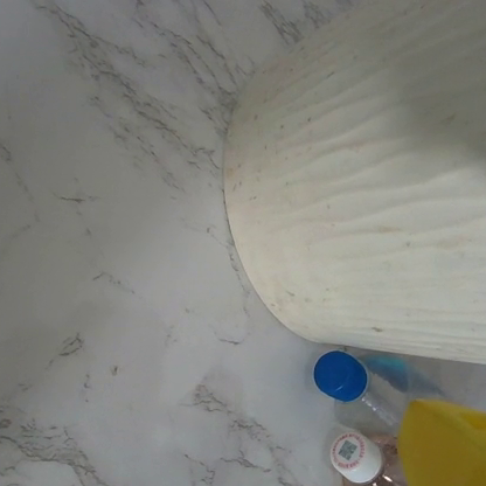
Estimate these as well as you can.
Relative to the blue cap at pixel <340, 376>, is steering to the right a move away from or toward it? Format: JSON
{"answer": "toward"}
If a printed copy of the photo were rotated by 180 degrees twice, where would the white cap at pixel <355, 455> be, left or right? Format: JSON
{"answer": "right"}
